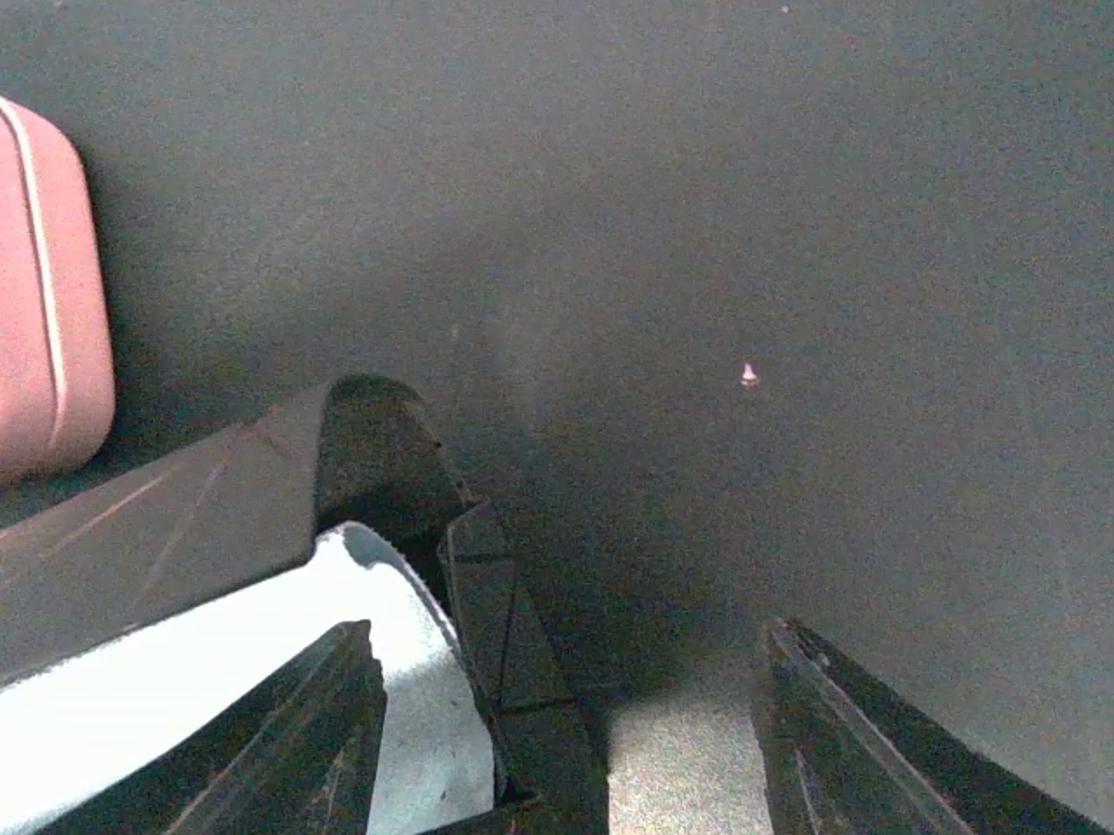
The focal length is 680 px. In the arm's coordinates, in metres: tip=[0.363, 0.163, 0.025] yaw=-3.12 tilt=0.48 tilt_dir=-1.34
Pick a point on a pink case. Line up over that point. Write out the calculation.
Pink case: pixel (56, 355)
Going straight down, the gripper lands at: (580, 621)
Error right in the image ~ -0.084 m
Error up in the image ~ 0.044 m
Image right, in the arm's axes = (cos(yaw), sin(yaw)) = (cos(-3.12), sin(-3.12)) = (-1.000, -0.022)
Image up, in the arm's axes = (-sin(yaw), cos(yaw)) = (0.022, -1.000)
Move = error right * image right + error up * image up = -0.084 * (-1.000, -0.022) + 0.044 * (0.022, -1.000) = (0.085, -0.042) m
Target = tip + move = (0.363, 0.163) + (0.085, -0.042) = (0.448, 0.121) m
Distance to move = sqrt(0.085**2 + (-0.042)**2) = 0.095 m
Lined up already (within 0.02 m)? 0.095 >= 0.02, so no
